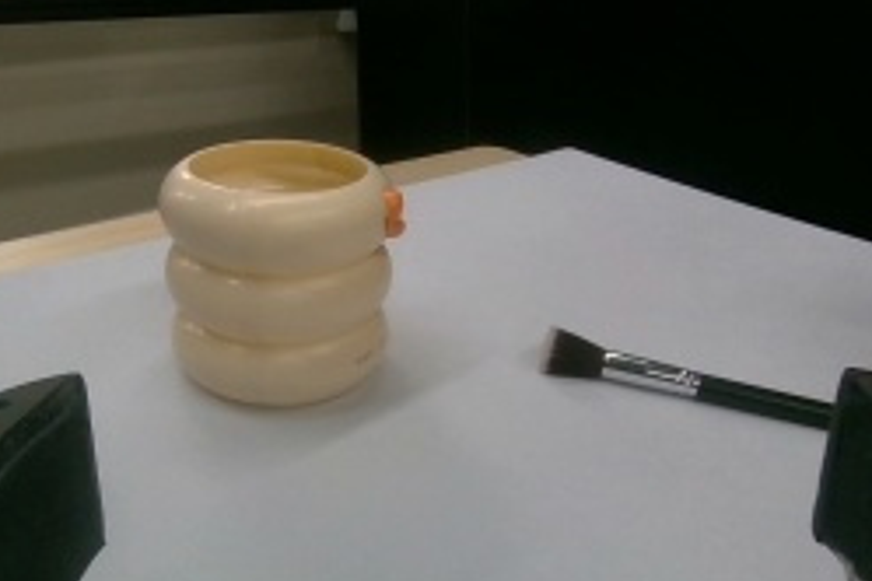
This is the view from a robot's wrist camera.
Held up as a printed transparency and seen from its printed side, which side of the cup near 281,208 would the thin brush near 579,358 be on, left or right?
right
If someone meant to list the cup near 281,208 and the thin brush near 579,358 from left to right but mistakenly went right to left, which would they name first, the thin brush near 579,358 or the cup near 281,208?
the thin brush
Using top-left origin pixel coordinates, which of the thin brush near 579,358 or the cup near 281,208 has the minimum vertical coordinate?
the cup
